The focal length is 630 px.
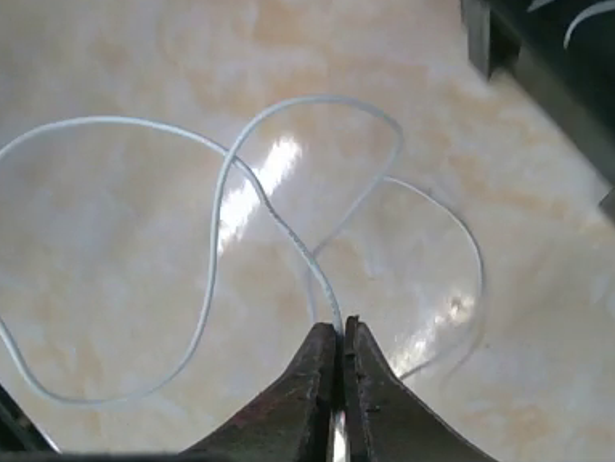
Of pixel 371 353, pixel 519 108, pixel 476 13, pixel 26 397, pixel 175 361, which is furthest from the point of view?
pixel 26 397

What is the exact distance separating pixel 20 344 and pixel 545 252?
275 mm

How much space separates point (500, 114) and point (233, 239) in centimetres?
14.3

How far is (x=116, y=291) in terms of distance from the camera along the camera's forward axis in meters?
0.34

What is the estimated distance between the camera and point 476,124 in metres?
0.29

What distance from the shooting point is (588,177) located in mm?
275

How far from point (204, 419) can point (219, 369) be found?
0.03m

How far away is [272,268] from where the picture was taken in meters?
0.31

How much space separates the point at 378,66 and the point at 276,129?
59mm

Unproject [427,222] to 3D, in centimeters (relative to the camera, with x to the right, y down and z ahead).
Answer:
(5.7, -0.4, 29.3)

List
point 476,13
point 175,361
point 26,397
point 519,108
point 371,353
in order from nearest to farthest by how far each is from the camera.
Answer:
1. point 371,353
2. point 476,13
3. point 519,108
4. point 175,361
5. point 26,397

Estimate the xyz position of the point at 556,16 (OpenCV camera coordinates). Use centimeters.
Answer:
(11.5, -9.9, 28.5)

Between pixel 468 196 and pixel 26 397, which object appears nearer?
pixel 468 196

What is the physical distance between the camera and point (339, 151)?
31.1 centimetres

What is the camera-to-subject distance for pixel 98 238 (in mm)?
342

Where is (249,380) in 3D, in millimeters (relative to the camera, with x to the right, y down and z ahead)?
(-28, 73, 307)

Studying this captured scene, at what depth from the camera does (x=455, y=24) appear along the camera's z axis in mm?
304

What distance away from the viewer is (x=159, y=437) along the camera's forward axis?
31.6cm

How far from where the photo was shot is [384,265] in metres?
0.30

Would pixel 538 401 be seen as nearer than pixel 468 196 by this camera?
Yes

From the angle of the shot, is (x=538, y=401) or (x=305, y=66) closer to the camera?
(x=538, y=401)

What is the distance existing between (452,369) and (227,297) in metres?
0.12

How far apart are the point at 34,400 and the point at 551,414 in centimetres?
26.1
